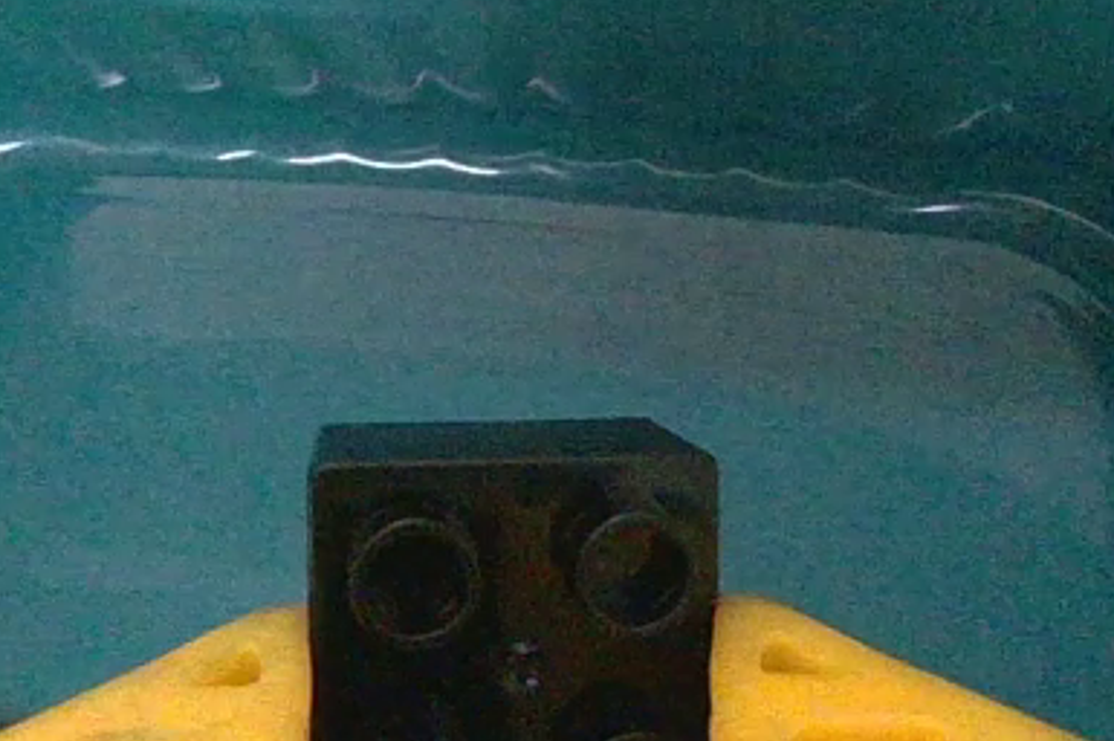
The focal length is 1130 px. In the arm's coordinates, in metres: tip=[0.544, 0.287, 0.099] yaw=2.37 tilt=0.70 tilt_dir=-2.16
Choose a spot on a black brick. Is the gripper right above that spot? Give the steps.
Black brick: pixel (516, 644)
Going straight down, the gripper lands at: (503, 672)
Gap right in the image ≈ 0.002 m
Gap up in the image ≈ 0.004 m
Image right, in the arm's axes = (cos(yaw), sin(yaw)) = (cos(2.37), sin(2.37)) = (-0.717, 0.697)
Image up, in the arm's axes = (-sin(yaw), cos(yaw)) = (-0.697, -0.717)
Move = gap right * image right + gap up * image up = 0.002 * (-0.717, 0.697) + 0.004 * (-0.697, -0.717) = (-0.004, -0.001) m
Goal = tip + move = (0.544, 0.287) + (-0.004, -0.001) = (0.540, 0.286) m
Distance to move = sqrt((-0.004)^2 + (-0.001)^2) = 0.004 m
Lined up (within 0.02 m)? 0.004 < 0.02, so yes
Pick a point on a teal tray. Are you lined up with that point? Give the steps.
Teal tray: pixel (426, 102)
Going straight down, the gripper lands at: (503, 672)
Gap right in the image ≈ -0.017 m
Gap up in the image ≈ 0.070 m
Image right, in the arm's axes = (cos(yaw), sin(yaw)) = (cos(2.37), sin(2.37)) = (-0.717, 0.697)
Image up, in the arm's axes = (-sin(yaw), cos(yaw)) = (-0.697, -0.717)
Move = gap right * image right + gap up * image up = -0.017 * (-0.717, 0.697) + 0.070 * (-0.697, -0.717) = (-0.037, -0.062) m
Goal = tip + move = (0.544, 0.287) + (-0.037, -0.062) = (0.507, 0.225) m
Distance to move = sqrt((-0.037)^2 + (-0.062)^2) = 0.072 m
Lined up (within 0.02 m)? 0.072 >= 0.02, so no
